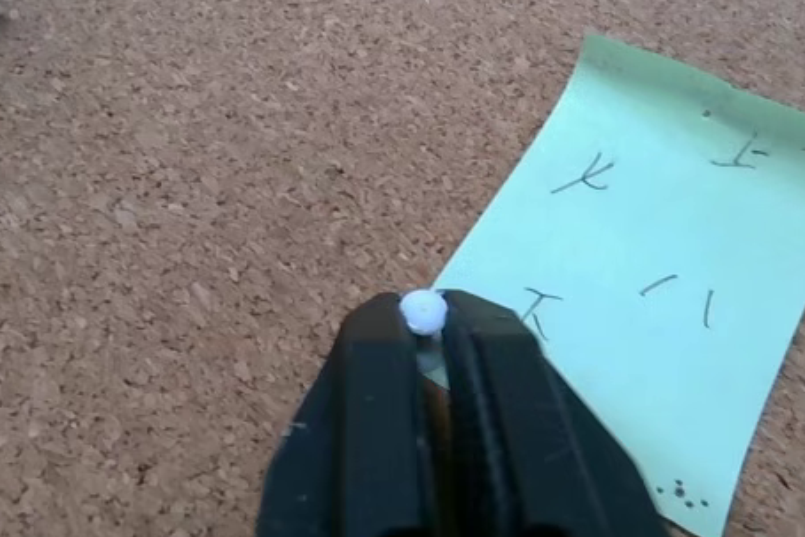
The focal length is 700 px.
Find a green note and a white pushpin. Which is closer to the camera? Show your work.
Green note: pixel (665, 224), depth ~ 11.9 cm
White pushpin: pixel (424, 305), depth ~ 9.4 cm
Comparison: 9.4 < 11.9
Closer: white pushpin
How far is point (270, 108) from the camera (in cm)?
13.1
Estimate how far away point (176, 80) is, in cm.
13.3
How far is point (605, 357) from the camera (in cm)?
10.4
